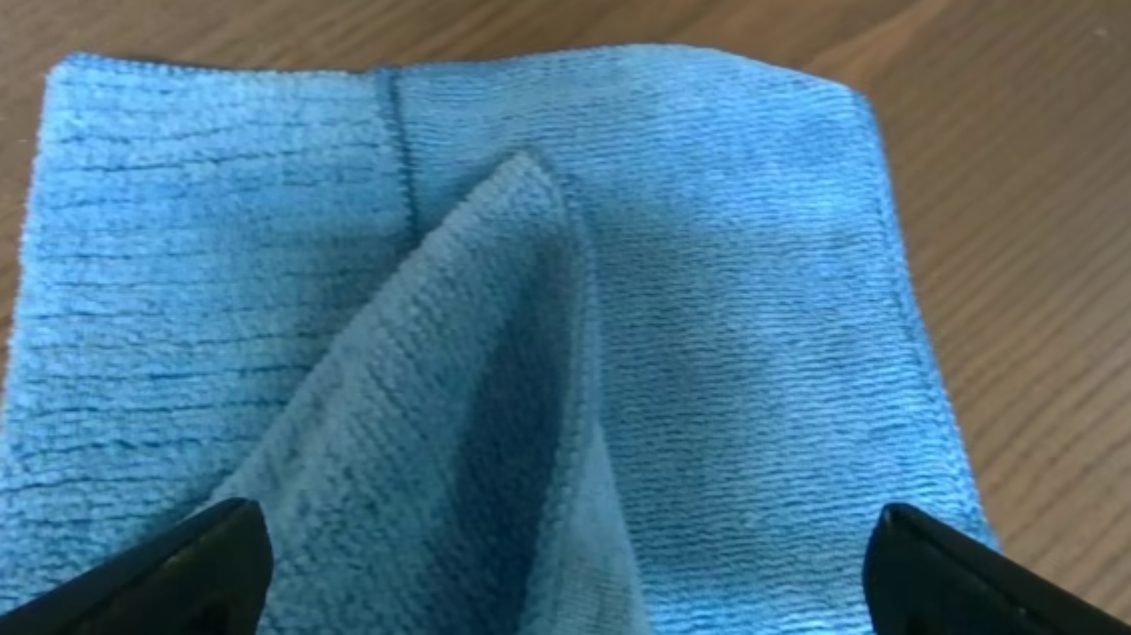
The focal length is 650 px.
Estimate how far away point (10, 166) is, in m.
0.176
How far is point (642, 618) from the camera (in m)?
0.129
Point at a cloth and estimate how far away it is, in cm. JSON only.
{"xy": [470, 306], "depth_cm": 13.7}
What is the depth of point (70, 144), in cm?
15.2
